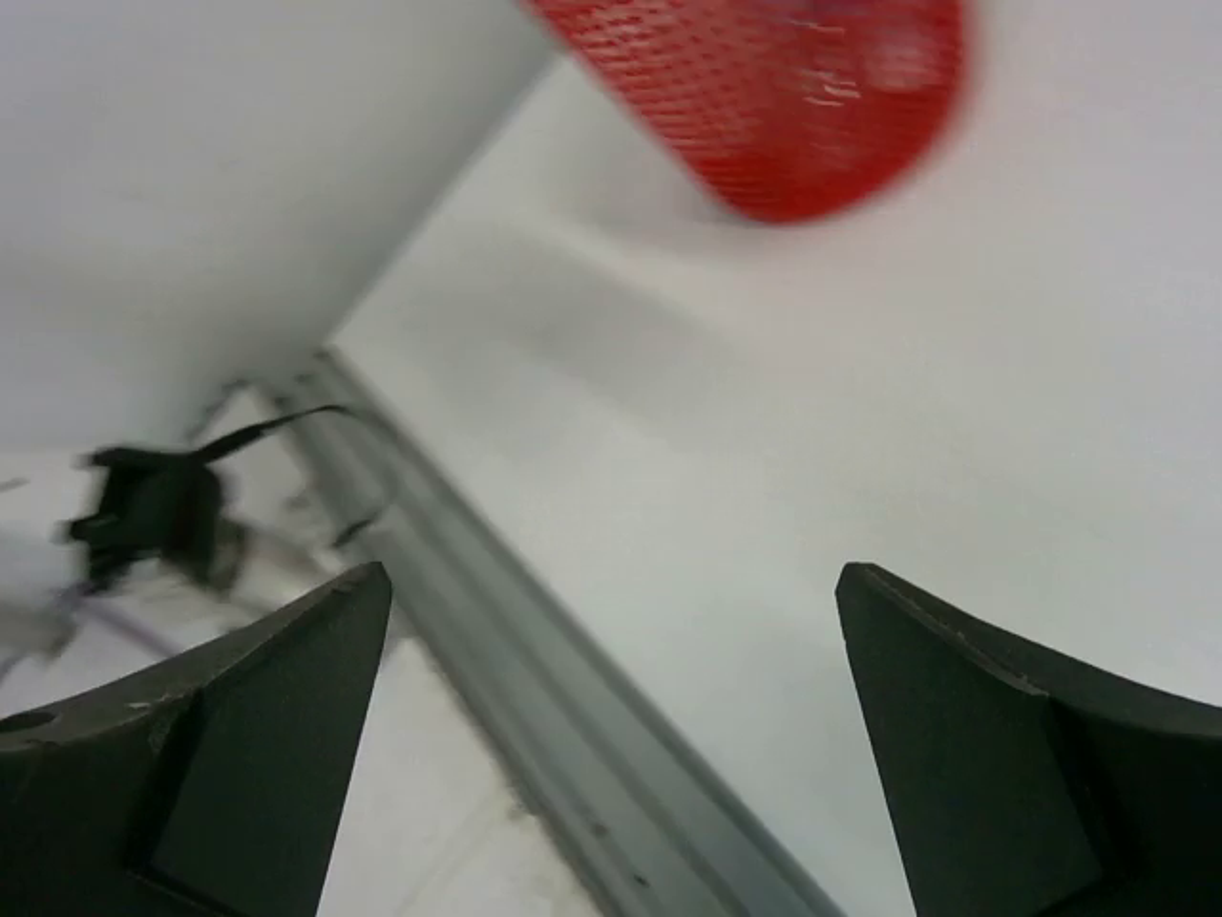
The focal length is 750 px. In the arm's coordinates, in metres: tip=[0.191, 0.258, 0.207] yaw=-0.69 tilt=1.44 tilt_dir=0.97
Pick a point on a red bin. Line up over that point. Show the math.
Red bin: at (795, 104)
Going straight down, the gripper lands at: (898, 763)
Error right in the picture ≈ 0.034 m, ignoring height (the point only appears left of the landing spot because of the viewpoint)
Error up in the picture ≈ 0.301 m
Picture right, in the arm's axes = (cos(yaw), sin(yaw)) = (cos(-0.69), sin(-0.69)) = (0.771, -0.637)
Picture up, in the arm's axes = (-sin(yaw), cos(yaw)) = (0.637, 0.771)
Move = error right * picture right + error up * picture up = 0.034 * (0.771, -0.637) + 0.301 * (0.637, 0.771) = (0.218, 0.210) m
Target = tip + move = (0.191, 0.258) + (0.218, 0.210) = (0.409, 0.468) m
Distance to move = sqrt(0.218^2 + 0.210^2) = 0.303 m
Lined up already (within 0.02 m)? 0.303 >= 0.02, so no
